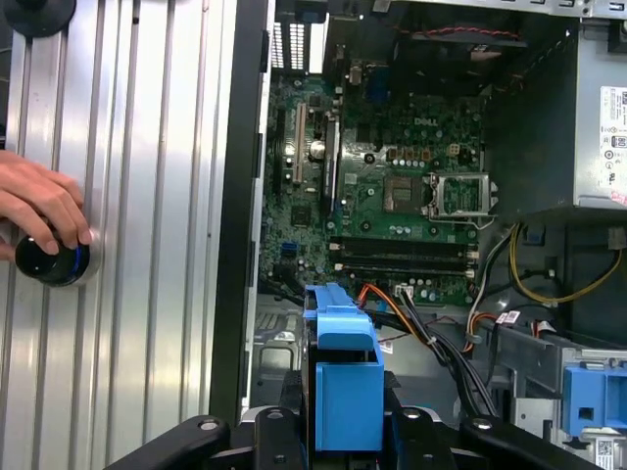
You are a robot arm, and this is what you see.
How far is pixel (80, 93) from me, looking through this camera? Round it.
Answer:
approximately 17in
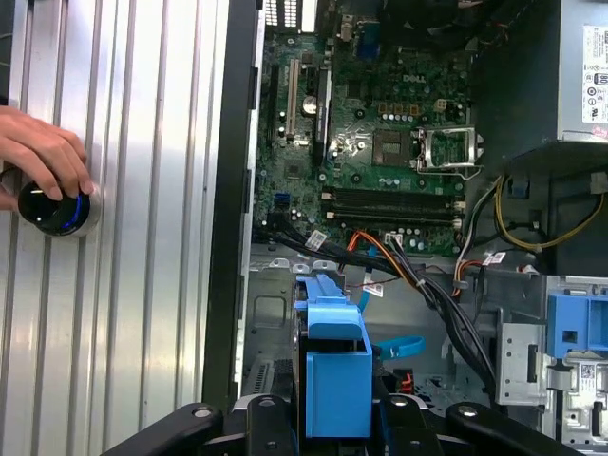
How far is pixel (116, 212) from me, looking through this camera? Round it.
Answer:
approximately 17in
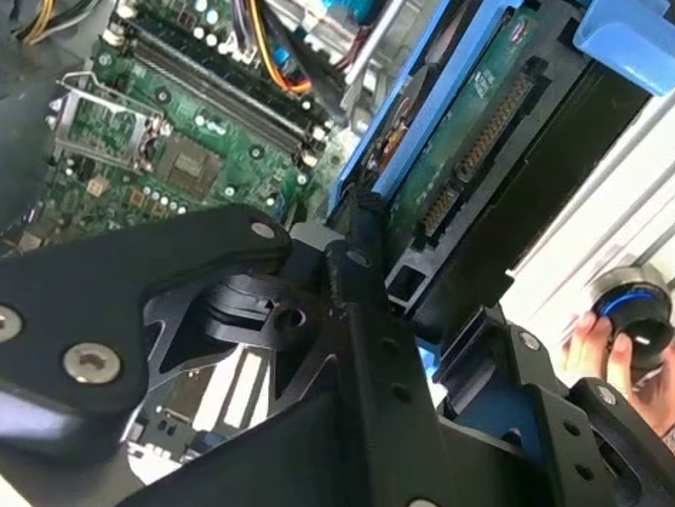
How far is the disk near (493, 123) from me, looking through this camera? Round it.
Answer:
approximately 5in
